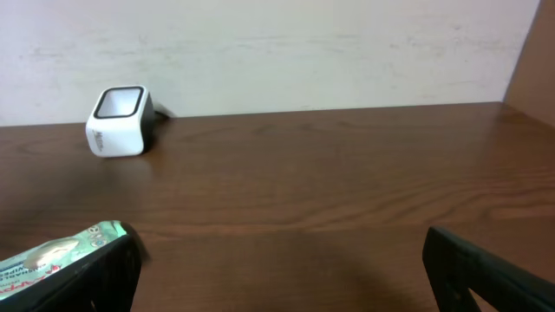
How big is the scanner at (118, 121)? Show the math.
Real span: about 10.5 cm
Edge pixels: (88, 121), (154, 121)
Span in the image = 154 - 88 = 66 px
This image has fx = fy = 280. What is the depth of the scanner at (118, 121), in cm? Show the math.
Depth = focal length * real span / span in the image = 280 * 10.5 / 66 = 44.5 cm
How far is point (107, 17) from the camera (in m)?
0.49
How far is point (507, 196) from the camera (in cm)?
34.6
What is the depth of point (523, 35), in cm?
53.4
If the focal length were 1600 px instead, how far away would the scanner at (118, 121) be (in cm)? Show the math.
Depth = focal length * real span / span in the image = 1600 * 10.5 / 66 = 254.5 cm
